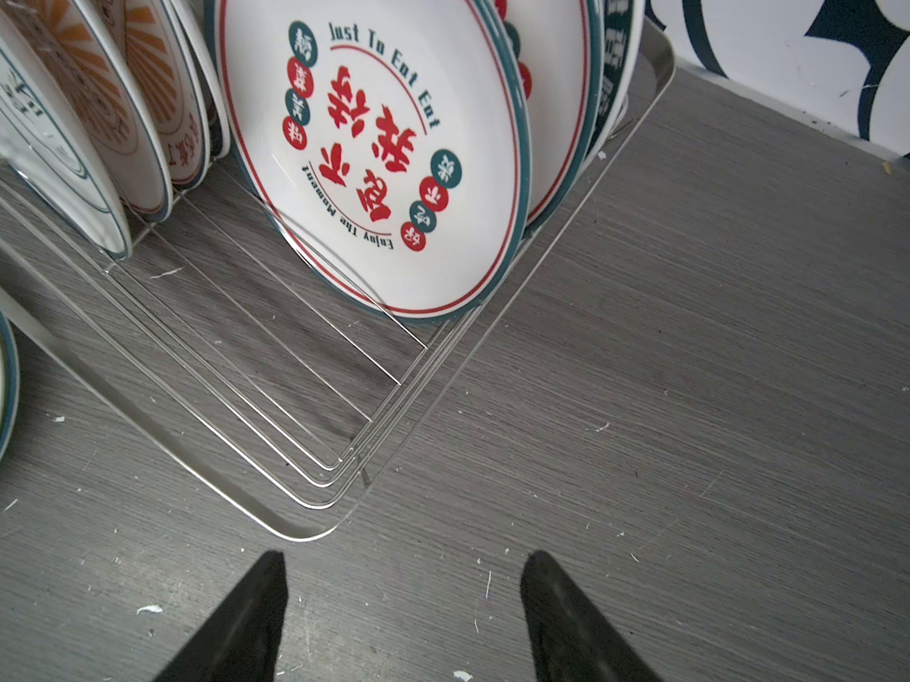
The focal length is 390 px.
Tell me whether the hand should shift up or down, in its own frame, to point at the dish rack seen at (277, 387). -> down
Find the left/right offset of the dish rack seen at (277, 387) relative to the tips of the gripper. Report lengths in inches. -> 3.7 in left
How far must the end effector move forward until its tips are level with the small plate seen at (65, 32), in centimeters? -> ~16.0 cm
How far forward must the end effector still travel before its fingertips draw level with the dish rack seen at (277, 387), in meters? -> ~0.179 m
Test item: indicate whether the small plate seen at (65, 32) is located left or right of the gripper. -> left
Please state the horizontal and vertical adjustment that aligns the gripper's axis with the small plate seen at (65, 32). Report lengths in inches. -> 6.1 in left / 5.1 in up
